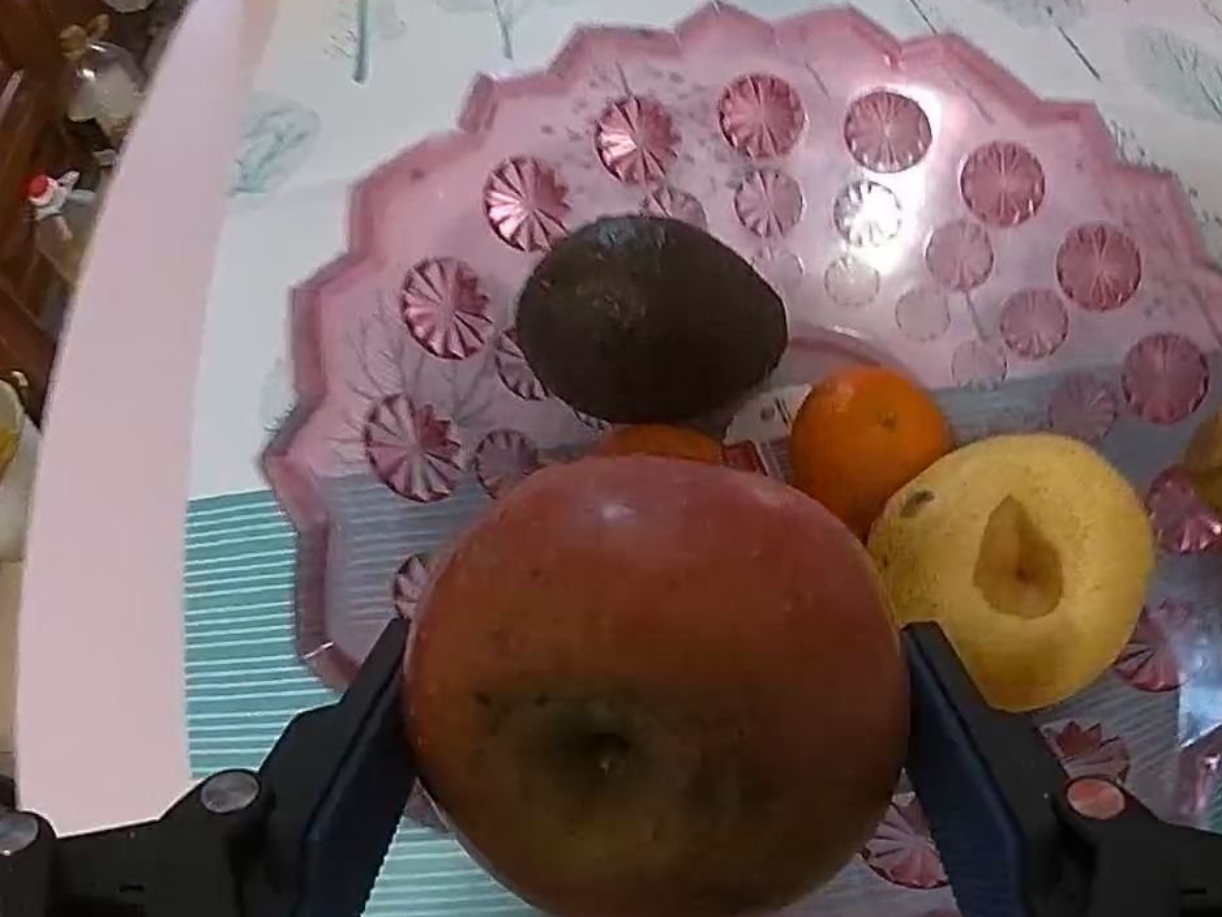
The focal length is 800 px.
If a point cloud filter discards everything nearer than a cutoff distance, which of the red apple at (657, 695) or the yellow pear at (1024, 562) could survive while the other is cut?
the yellow pear
If the dark avocado at (643, 315) tows the yellow pear at (1024, 562) behind it, which way is the pair heading in the image, right or left?
left
Calling sorted(objects, key=lambda o: o.y) on pixel coordinates with y pointing down, which is first, the yellow pear at (1024, 562) or the dark avocado at (643, 315)?
the dark avocado
To get the yellow pear at (1024, 562) sharp after focusing on the red apple at (657, 695), would the focus have to move farther out?
yes
A tool is carried from the yellow pear at (1024, 562) straight over to the dark avocado at (643, 315). Does it head right or left in the picture?
left
